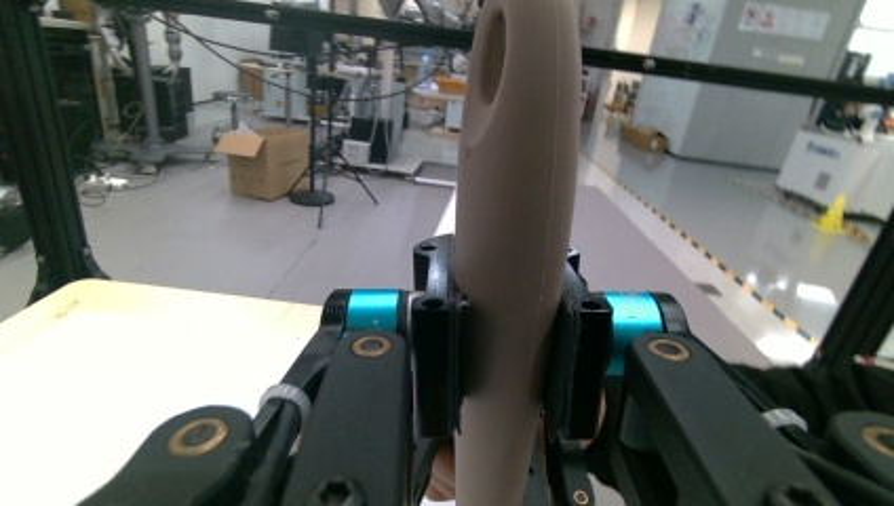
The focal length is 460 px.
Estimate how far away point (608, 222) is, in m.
3.122
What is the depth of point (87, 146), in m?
2.928
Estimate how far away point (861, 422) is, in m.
0.060
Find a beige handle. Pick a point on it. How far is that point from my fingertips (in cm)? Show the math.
Where the fingertips would meet: pixel (486, 283), depth ≈ 11.4 cm
Beige handle: pixel (519, 114), depth ≈ 7.1 cm
Ahead = object depth − fingertip depth = 7.1 − 11.4 = -4.3 cm
Right of the fingertips ≈ 0.2 cm
Down from the fingertips ≈ -2.9 cm
Straight-line distance = √(ahead² + right² + down²) = √((-4.3)² + 0.2² + (-2.9)²) = 5.2 cm
